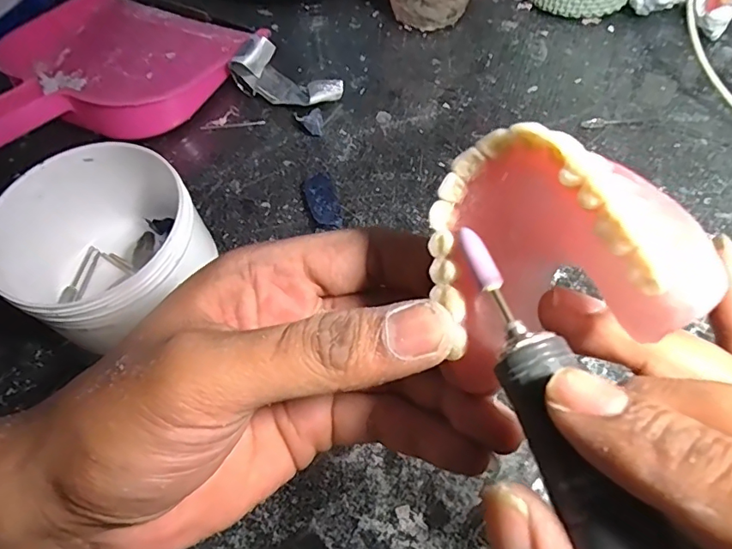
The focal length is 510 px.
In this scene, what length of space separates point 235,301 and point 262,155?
196 mm

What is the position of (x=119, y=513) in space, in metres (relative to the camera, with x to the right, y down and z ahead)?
(-0.063, 0.061, 0.130)

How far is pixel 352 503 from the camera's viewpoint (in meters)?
0.220

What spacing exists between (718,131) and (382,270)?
0.905 feet

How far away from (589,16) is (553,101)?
8.8 centimetres

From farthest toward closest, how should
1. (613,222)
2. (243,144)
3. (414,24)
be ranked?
1. (414,24)
2. (243,144)
3. (613,222)

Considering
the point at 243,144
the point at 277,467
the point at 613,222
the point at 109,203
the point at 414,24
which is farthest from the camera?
the point at 414,24

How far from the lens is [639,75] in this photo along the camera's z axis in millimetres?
345

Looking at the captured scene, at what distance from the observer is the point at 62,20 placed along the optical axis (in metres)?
0.390

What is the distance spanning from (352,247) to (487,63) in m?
0.258

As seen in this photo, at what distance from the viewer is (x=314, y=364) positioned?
0.124m

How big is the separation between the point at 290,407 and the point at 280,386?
0.159 ft

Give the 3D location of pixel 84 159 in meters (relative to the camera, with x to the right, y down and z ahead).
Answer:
(-0.143, -0.058, 0.257)

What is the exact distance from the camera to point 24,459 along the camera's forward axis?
137 millimetres

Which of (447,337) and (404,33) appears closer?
(447,337)

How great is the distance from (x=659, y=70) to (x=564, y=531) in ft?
1.164

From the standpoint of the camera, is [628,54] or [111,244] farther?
[628,54]

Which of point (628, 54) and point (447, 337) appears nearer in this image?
point (447, 337)

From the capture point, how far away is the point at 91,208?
0.921ft

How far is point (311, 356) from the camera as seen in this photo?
0.124 metres

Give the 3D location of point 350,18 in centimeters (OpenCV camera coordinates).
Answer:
(-1.2, -19.7, 39.0)

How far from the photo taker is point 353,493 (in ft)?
0.727

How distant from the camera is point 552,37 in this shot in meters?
0.368
